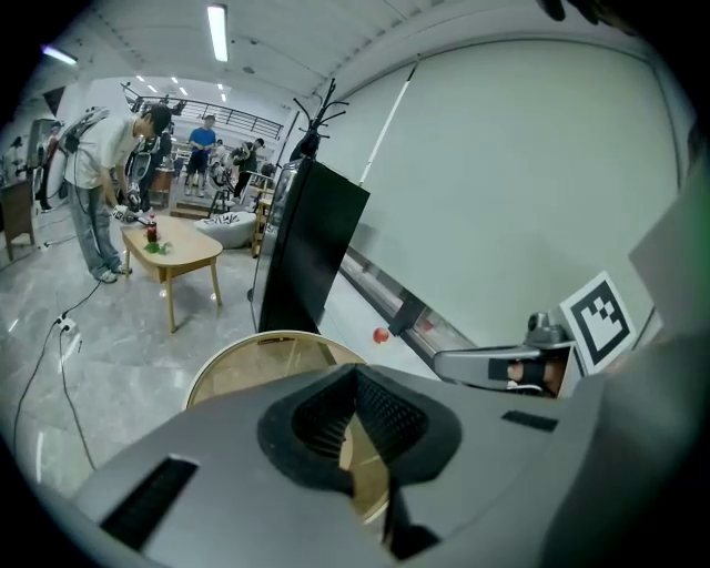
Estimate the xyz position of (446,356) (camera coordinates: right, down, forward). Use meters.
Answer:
(0.090, 0.071, 0.147)

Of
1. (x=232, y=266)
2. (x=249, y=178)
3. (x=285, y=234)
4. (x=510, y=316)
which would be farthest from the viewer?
(x=249, y=178)

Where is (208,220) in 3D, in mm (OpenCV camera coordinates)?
(-1927, -843, 1709)

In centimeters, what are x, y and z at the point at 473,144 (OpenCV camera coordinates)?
(57.7, -68.5, 57.8)

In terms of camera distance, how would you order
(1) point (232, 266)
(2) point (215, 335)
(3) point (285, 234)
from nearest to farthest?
(3) point (285, 234) → (2) point (215, 335) → (1) point (232, 266)

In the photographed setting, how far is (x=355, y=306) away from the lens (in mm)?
1120

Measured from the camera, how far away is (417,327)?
1002 mm

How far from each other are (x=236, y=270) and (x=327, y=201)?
140.1 cm

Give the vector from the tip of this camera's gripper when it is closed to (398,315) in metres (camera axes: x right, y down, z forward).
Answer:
(0.244, 0.127, 0.835)

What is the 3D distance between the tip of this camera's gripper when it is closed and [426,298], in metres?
0.743

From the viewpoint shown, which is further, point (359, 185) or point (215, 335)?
point (359, 185)

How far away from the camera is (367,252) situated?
112.1 centimetres

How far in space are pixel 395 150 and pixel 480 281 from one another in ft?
3.346

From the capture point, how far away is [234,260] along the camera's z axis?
168.4 centimetres

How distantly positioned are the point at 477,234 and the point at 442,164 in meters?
0.441

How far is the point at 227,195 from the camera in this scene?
2343 millimetres

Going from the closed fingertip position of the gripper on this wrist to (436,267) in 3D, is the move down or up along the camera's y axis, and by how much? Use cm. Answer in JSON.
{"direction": "up", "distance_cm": 13.1}

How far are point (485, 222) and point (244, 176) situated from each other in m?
4.277

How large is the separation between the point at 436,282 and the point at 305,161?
2.570 feet

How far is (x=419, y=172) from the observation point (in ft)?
2.704

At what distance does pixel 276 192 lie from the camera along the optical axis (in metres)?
0.845

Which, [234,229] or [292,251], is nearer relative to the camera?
[292,251]

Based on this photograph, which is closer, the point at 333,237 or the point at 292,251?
the point at 292,251

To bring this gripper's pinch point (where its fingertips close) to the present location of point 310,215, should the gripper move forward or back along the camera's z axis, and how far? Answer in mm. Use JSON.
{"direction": "forward", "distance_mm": 616}

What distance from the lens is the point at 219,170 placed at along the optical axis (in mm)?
3571

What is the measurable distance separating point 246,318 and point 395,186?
1363 millimetres

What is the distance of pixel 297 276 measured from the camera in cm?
86.8
